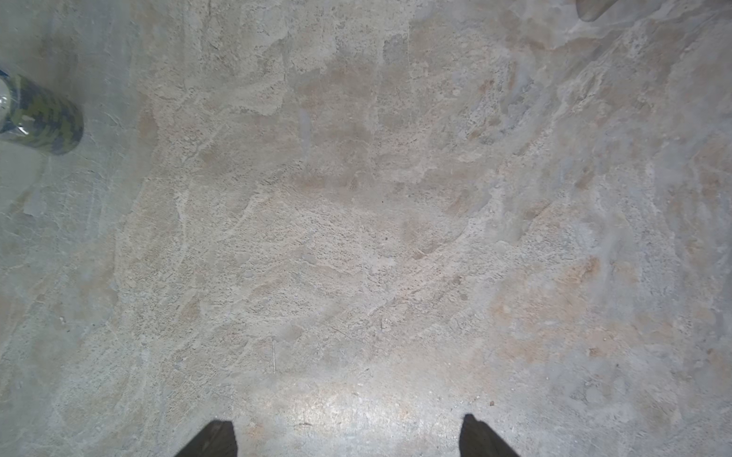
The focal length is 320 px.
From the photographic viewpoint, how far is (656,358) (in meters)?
0.246

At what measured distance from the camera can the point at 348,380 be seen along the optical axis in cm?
22.8

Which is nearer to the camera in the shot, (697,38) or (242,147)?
(242,147)

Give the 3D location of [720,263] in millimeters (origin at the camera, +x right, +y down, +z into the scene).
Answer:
(267, 26, 250)

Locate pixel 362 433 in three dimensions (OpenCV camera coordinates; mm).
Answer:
(-3, 145, 229)

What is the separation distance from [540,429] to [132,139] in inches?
14.24

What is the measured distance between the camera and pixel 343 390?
0.748ft

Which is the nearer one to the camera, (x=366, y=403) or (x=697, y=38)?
(x=366, y=403)

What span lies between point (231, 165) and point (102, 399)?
187 millimetres

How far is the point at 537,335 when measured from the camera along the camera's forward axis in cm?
24.0

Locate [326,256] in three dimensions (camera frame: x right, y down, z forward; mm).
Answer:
(-30, 20, 229)

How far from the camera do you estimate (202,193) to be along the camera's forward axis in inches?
8.76

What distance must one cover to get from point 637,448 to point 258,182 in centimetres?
34.6

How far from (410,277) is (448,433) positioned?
0.116 metres

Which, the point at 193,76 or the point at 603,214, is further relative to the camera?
the point at 603,214

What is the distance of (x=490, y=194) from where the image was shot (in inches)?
9.38

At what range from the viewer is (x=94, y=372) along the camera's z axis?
0.703 feet

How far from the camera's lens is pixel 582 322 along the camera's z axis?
0.242 metres

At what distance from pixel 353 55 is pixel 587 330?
0.844 ft

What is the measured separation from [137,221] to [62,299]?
2.98 inches

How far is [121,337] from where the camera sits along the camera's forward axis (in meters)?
0.216
